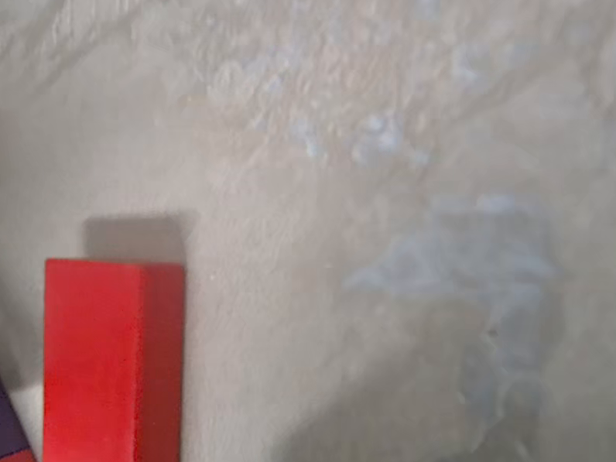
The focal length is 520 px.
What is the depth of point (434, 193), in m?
0.087
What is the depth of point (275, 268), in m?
0.103
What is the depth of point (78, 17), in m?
0.130
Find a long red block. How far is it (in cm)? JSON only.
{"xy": [115, 307], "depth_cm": 10.7}
